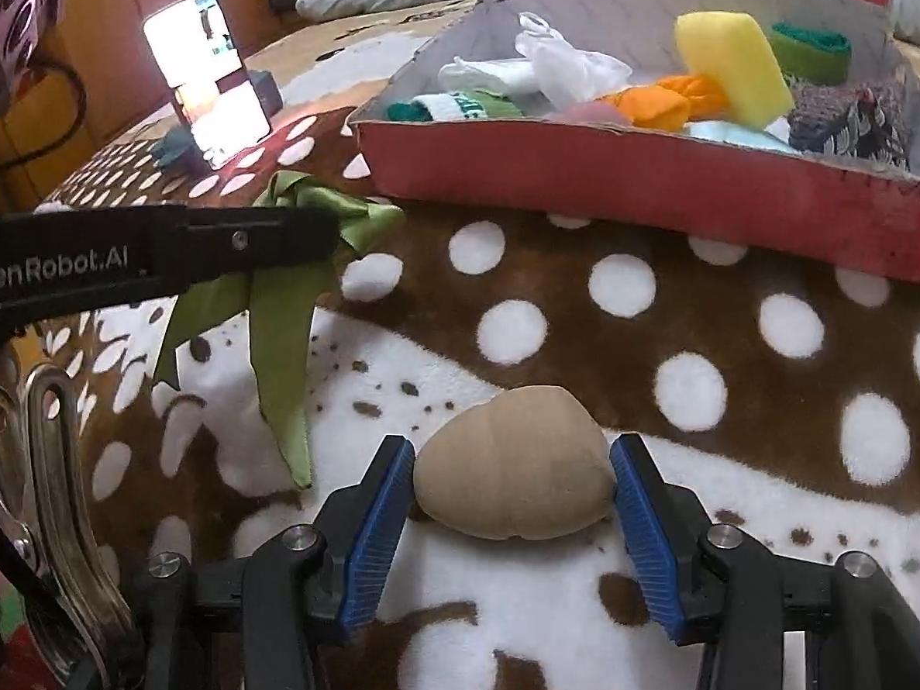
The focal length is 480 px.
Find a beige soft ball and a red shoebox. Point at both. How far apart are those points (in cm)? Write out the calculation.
Beige soft ball: at (514, 466), depth ≈ 10.8 cm
Red shoebox: at (669, 191), depth ≈ 17.2 cm
Gap across the image ≈ 10.3 cm
Depth gap = 17.2 − 10.8 = 6.4 cm
Straight-line distance = √(gap across the image² + depth gap²) = √(10.3² + 6.4²) = 12.1 cm
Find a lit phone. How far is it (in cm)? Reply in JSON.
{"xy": [211, 74], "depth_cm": 30.9}
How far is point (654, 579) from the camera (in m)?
0.075
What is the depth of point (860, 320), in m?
0.146
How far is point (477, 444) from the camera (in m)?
0.112
